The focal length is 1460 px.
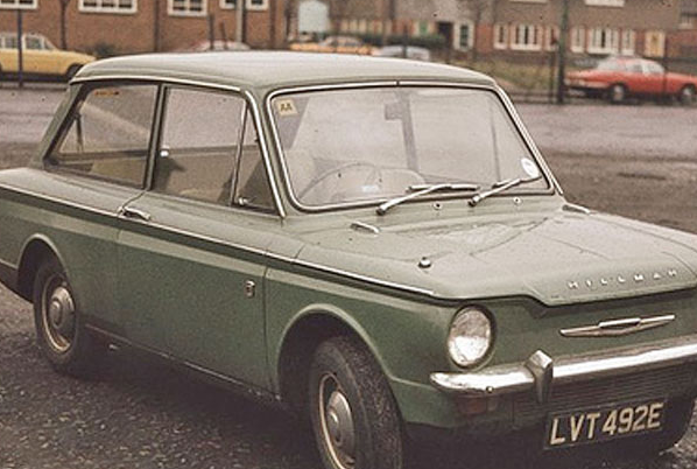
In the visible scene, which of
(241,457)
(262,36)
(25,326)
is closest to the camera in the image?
(241,457)

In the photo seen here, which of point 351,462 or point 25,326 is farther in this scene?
point 25,326

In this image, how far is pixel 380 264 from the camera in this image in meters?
4.98

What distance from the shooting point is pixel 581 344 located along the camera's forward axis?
4.96 meters

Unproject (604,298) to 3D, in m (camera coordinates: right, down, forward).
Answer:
(0.87, 0.22, 4.96)

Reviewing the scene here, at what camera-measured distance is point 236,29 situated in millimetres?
53887

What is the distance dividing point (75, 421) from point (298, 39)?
211 feet

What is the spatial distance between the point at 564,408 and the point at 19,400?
2755 mm

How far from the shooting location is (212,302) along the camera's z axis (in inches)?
226

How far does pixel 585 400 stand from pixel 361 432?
774 millimetres

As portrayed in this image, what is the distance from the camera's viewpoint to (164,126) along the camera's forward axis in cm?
638

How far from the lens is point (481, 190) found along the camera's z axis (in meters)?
5.96

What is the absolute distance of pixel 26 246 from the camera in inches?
278

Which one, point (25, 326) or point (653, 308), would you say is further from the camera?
point (25, 326)

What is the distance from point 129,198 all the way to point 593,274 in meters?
2.28

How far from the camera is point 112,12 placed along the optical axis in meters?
51.9

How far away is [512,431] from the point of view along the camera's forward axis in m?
4.90

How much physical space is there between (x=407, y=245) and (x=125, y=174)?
187 cm

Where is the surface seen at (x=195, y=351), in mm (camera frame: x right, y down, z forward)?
(-615, 470, 5872)

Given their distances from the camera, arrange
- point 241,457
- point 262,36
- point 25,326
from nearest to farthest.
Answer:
point 241,457, point 25,326, point 262,36

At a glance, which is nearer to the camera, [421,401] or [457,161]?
[421,401]

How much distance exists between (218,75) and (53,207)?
48.3 inches

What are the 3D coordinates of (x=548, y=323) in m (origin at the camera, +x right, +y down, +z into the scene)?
(0.67, 0.30, 4.89)
